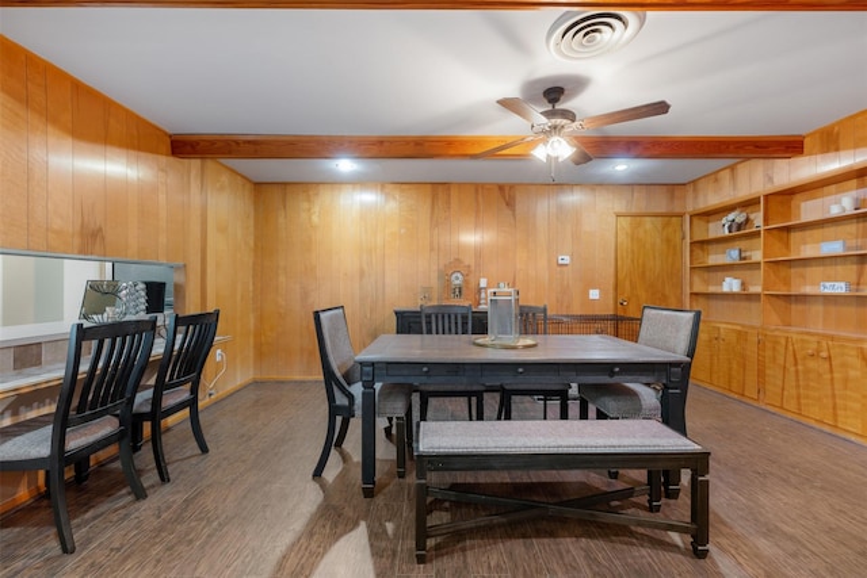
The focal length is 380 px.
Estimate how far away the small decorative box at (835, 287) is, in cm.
307.0
